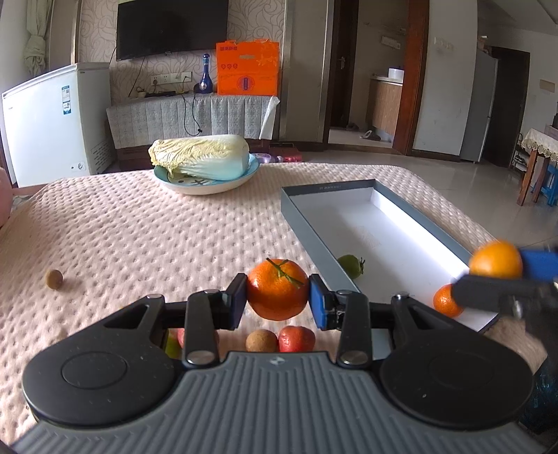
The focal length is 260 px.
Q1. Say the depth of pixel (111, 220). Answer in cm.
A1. Roughly 35.5 centimetres.

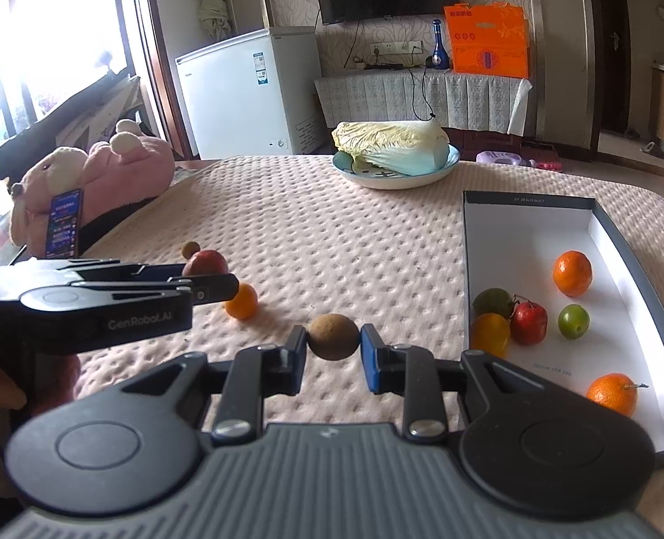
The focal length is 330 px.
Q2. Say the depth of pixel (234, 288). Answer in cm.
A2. Roughly 22.1 centimetres.

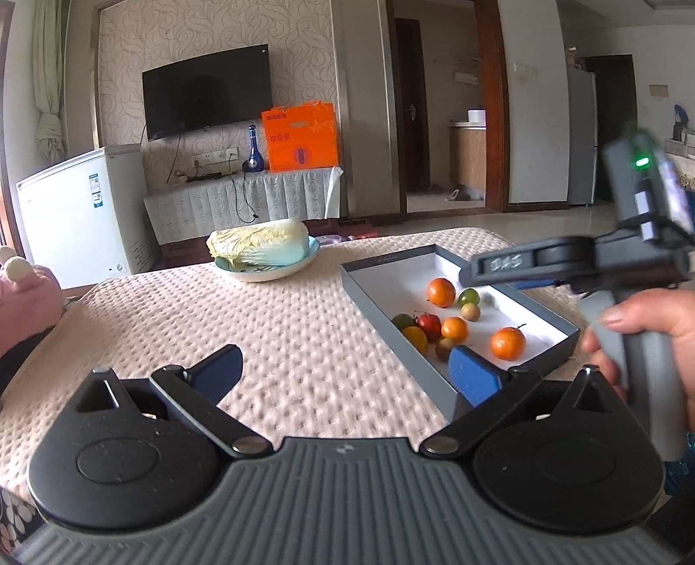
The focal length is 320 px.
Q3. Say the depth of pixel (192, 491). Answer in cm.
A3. Roughly 4.1 centimetres.

